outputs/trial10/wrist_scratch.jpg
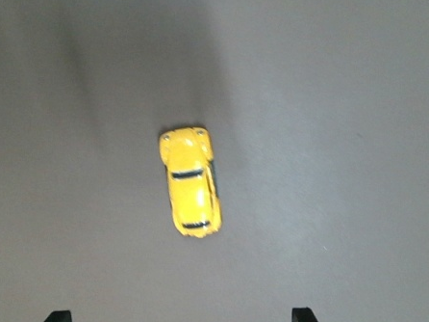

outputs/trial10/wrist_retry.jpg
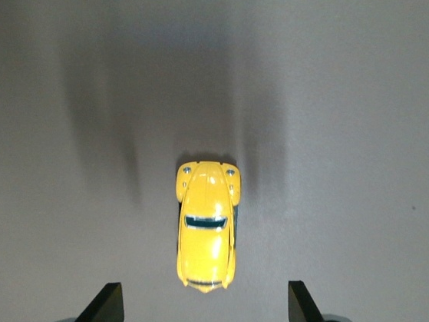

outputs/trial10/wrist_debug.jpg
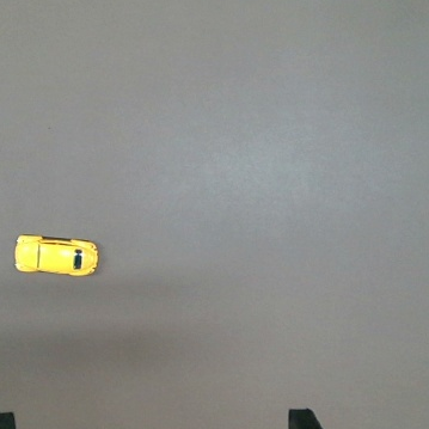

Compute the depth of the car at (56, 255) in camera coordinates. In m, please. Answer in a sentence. It's 0.575 m away.
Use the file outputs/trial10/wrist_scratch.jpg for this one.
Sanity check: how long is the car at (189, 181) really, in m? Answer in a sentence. I'd guess 0.103 m.
